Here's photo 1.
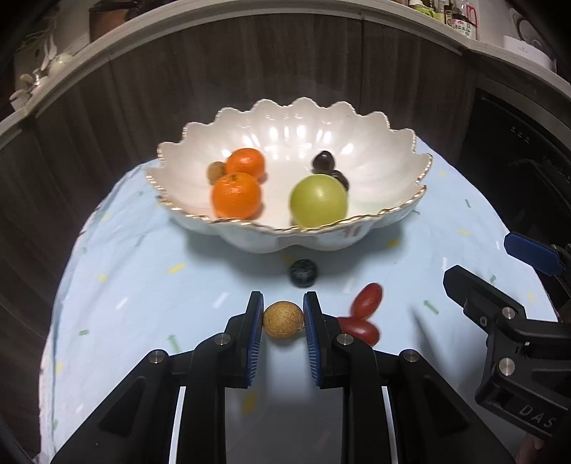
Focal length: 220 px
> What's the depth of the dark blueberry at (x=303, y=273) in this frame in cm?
15.5 centimeters
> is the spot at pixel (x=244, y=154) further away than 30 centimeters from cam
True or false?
False
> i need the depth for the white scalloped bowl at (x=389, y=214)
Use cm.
13.0 centimeters
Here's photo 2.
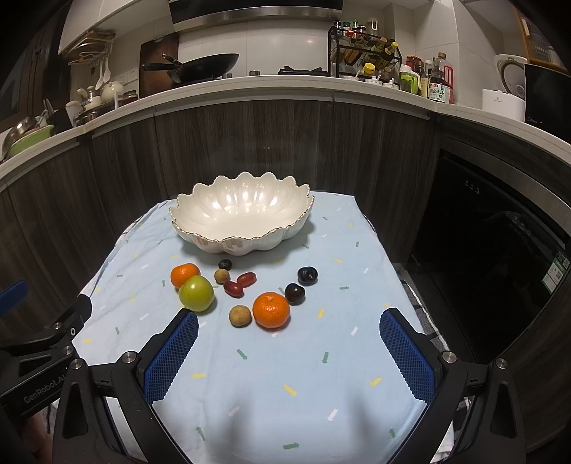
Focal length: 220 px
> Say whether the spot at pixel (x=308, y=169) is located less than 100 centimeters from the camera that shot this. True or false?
True
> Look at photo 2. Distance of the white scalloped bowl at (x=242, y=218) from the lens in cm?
47.1 centimeters
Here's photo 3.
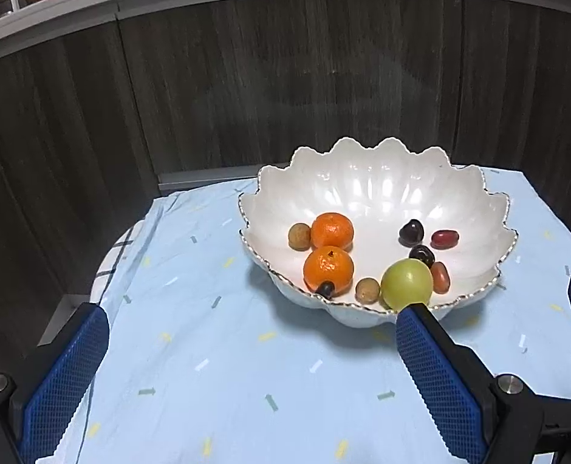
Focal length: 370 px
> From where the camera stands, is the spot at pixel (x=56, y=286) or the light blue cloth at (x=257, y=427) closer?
The light blue cloth at (x=257, y=427)
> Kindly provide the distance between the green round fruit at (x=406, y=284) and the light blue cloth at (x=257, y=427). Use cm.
16.7 centimeters
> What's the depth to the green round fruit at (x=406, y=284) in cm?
30.6 centimeters
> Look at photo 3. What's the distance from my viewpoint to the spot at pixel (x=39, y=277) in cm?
80.2 centimeters
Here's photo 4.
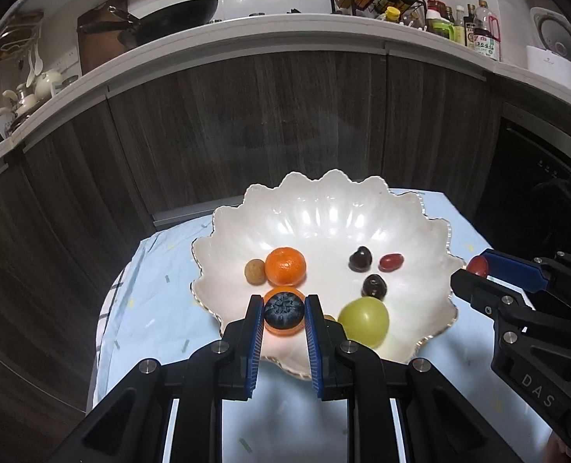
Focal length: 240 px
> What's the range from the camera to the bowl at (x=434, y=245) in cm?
23.8 centimeters
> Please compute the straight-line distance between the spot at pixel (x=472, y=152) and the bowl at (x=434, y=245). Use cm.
55.8 centimeters
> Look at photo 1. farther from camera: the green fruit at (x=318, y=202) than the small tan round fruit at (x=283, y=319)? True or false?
True
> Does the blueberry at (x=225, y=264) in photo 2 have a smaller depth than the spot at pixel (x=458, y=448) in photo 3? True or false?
False
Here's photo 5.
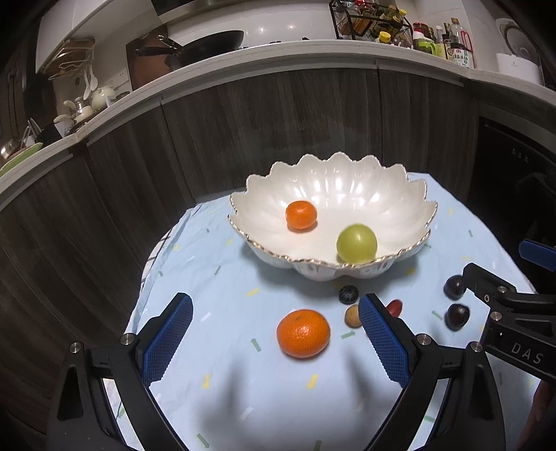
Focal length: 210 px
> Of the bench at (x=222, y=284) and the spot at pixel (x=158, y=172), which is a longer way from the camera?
The spot at pixel (x=158, y=172)
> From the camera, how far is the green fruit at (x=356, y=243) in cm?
21.7 centimeters
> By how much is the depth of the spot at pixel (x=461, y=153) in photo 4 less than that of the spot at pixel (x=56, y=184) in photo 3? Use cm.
15.9 centimeters
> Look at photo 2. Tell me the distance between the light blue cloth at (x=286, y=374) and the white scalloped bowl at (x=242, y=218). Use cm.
34.4 centimeters
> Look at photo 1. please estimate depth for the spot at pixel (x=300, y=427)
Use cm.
9.4 centimeters
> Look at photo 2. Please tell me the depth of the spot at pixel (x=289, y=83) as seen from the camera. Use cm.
50.5 centimeters
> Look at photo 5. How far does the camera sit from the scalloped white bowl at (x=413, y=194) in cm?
26.5 centimeters
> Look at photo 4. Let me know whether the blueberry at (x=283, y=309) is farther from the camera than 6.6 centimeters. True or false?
True
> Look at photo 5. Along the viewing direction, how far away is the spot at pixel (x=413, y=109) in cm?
44.5 centimeters
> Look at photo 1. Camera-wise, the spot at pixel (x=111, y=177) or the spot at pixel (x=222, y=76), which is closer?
The spot at pixel (x=222, y=76)
